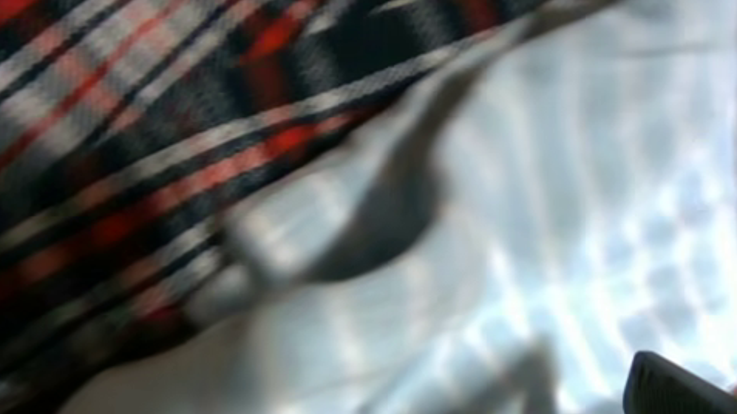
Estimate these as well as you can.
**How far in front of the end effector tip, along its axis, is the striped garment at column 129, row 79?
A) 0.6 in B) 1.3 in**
B) 1.3 in

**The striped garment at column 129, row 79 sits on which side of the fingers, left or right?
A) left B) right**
A) left

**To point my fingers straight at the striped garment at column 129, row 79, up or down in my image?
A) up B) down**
A) up

